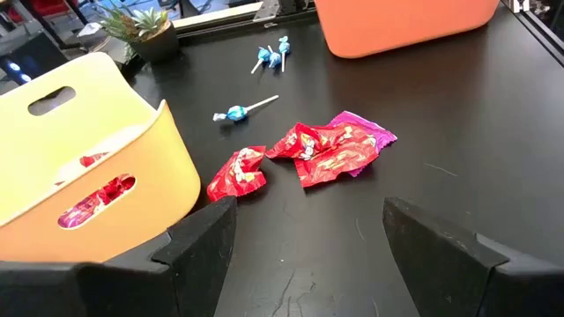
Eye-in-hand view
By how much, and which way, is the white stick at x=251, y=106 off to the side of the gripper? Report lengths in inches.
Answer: Roughly 2.4 in to the left.
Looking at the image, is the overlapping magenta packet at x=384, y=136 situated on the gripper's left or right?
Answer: The overlapping magenta packet at x=384, y=136? right.
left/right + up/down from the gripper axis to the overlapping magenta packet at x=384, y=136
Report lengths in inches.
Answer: The gripper should go 3.9 in to the right and 1.0 in down.
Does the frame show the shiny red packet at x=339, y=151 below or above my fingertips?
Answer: In the frame, the shiny red packet at x=339, y=151 is above the fingertips.
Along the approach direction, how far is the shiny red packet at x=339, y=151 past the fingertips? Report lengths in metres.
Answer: Estimated 0.194 m.
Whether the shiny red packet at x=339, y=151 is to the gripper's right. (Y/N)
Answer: Y
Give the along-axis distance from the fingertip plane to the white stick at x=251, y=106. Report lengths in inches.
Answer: 12.9 in from the fingertips.
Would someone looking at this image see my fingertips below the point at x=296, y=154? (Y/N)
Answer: Y.
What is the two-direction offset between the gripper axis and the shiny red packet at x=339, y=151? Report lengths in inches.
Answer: In gripper coordinates, pointing the fingers straight at the shiny red packet at x=339, y=151 calls for a shift of 1.9 in to the right and 1.5 in down.
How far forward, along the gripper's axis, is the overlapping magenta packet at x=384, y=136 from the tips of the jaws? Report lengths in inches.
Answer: Looks like 8.2 in.
